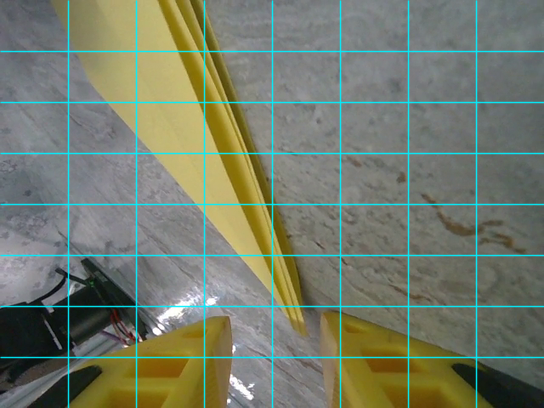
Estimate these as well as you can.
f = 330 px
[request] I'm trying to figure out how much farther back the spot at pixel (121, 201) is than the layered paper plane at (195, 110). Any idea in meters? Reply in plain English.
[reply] Compared with the layered paper plane at (195, 110), the spot at pixel (121, 201) is farther from the lens by 0.114m.
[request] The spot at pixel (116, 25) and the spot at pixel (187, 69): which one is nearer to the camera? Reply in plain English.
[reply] Of the spot at pixel (116, 25) and the spot at pixel (187, 69), the shallower in depth is the spot at pixel (187, 69).
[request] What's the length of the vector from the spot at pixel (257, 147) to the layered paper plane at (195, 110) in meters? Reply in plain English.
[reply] As the crow flies, the spot at pixel (257, 147) to the layered paper plane at (195, 110) is 0.021m.
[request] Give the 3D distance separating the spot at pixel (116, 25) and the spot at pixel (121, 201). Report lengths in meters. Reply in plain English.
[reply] distance from the spot at pixel (116, 25) to the spot at pixel (121, 201) is roughly 0.124m
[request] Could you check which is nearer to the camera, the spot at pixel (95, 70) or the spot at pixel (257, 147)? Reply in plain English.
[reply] The nearer to the camera, of the spot at pixel (95, 70) and the spot at pixel (257, 147), is the spot at pixel (257, 147).
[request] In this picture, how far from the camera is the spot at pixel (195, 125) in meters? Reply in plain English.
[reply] The distance between the lens and the spot at pixel (195, 125) is 0.093m.
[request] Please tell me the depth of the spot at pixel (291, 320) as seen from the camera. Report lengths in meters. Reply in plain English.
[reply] The spot at pixel (291, 320) has a depth from the camera of 0.102m.
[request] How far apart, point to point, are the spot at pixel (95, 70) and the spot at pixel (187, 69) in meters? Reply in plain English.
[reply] The spot at pixel (95, 70) and the spot at pixel (187, 69) sit about 0.078m from each other.
